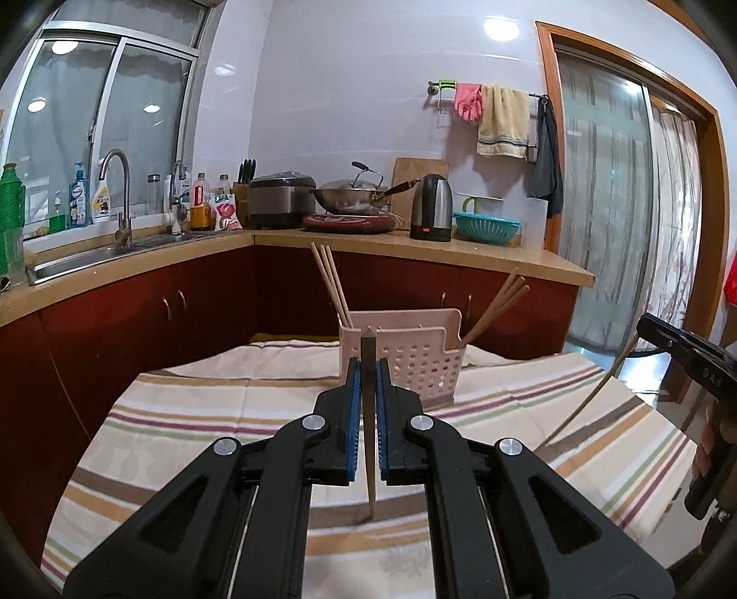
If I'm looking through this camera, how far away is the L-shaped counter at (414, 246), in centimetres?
77.6 centimetres
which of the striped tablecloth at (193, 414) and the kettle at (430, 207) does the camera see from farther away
The kettle
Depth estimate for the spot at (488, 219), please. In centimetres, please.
92.8 centimetres
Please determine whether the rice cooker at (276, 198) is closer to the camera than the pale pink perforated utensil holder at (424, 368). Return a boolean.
False
